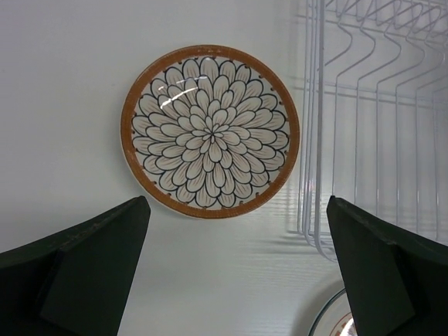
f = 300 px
**Hey, can you tell me whether the dish rack at (398, 86) is to the left of the gripper? True or false?**
False.

**Which way across the photo must the dish rack at (398, 86) be dragged so that it reaches the plate at (210, 131)? Answer right or left.**
Left.

